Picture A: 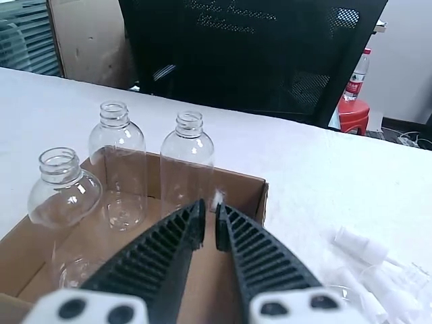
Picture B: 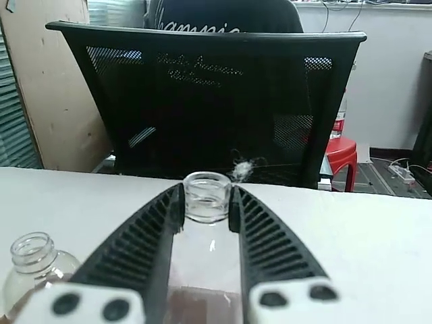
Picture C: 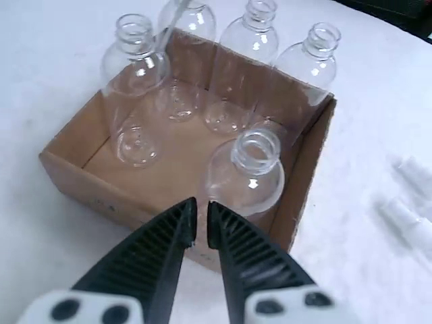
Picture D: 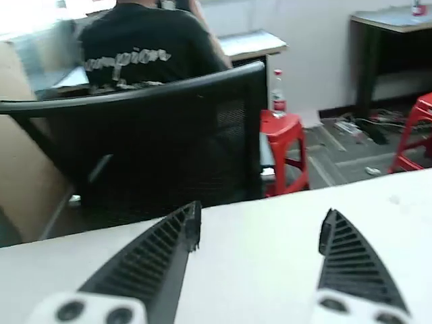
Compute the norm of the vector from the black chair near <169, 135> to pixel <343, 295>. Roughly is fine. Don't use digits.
five hundred ninety millimetres
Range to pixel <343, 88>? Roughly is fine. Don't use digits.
two thousand one hundred sixty-one millimetres
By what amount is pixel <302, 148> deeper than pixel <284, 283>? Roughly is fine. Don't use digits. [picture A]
three hundred forty-two millimetres
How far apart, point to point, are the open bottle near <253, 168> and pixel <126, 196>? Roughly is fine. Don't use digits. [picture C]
eighty-four millimetres
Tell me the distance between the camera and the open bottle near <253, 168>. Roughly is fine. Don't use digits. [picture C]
one hundred thirty-eight millimetres
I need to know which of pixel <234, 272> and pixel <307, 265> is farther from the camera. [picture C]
pixel <307, 265>
